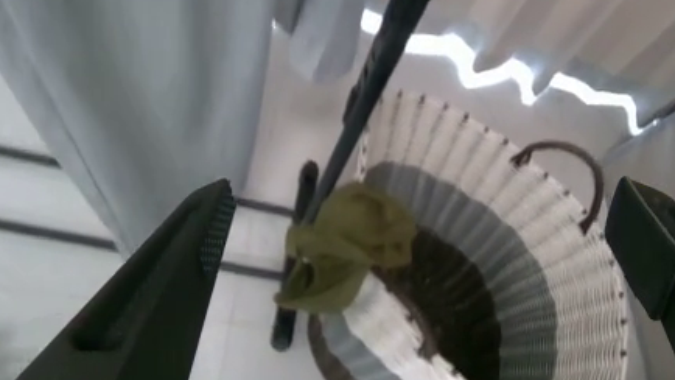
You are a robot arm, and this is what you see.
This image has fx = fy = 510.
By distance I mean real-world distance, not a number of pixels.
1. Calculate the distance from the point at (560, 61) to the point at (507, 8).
0.7 ft.
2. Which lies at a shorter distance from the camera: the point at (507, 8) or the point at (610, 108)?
The point at (507, 8).
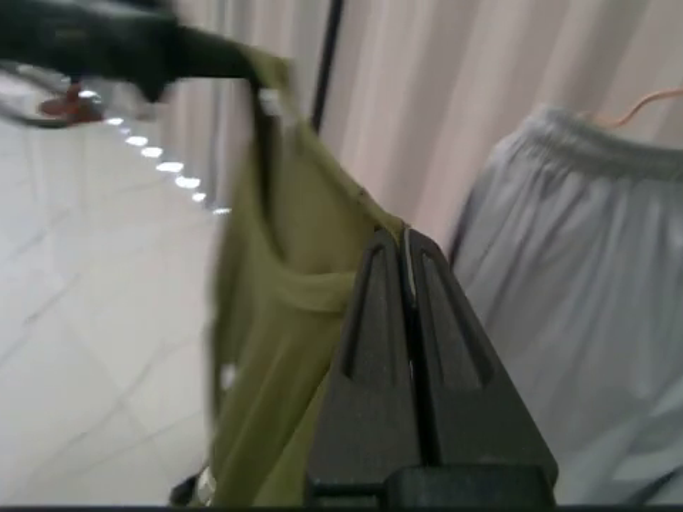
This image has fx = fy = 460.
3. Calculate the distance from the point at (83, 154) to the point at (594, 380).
8.4 ft.
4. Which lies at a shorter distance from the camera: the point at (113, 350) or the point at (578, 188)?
The point at (578, 188).
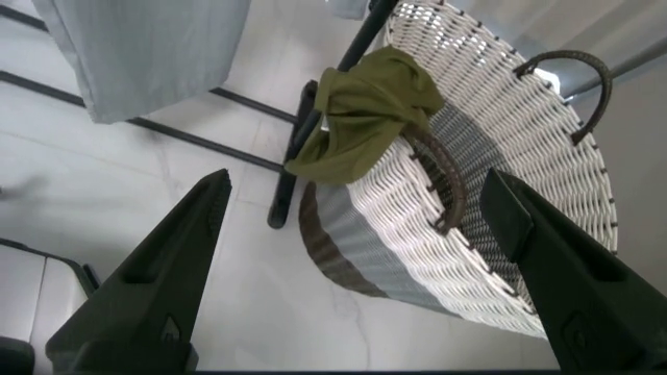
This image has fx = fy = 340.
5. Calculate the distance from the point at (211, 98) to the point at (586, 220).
2.5 ft.
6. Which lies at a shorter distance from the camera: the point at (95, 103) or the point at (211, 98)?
The point at (95, 103).
